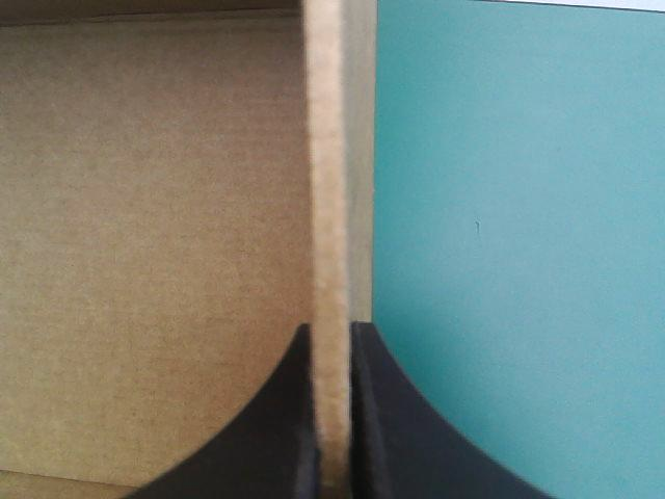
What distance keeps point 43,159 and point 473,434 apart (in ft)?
1.032

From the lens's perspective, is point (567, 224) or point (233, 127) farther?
point (567, 224)

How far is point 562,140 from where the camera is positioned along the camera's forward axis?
16.27 inches

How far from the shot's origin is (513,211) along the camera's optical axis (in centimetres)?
40.4

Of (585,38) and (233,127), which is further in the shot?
(585,38)

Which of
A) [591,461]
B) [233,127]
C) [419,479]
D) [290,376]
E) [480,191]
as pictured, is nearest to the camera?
[419,479]

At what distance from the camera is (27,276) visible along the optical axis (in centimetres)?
19.9

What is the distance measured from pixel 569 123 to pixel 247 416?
0.410 m

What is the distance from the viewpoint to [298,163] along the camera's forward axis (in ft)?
0.586

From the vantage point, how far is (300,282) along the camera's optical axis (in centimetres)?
18.5

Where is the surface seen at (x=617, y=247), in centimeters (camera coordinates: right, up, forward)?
(20.8, -1.6, 37.7)

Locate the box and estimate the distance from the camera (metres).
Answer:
[157,209], 0.187 metres

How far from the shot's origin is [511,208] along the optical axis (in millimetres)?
405

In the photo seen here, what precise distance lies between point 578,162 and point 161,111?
1.106 feet

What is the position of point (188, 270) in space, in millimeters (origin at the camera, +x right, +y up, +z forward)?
(-53, -17, 190)

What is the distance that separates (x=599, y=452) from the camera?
0.337 meters

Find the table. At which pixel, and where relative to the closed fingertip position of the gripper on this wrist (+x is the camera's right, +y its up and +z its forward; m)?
(521, 261), offset (0.142, 0.005, 0.268)

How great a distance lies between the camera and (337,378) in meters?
0.081

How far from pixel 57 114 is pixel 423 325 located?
291 millimetres
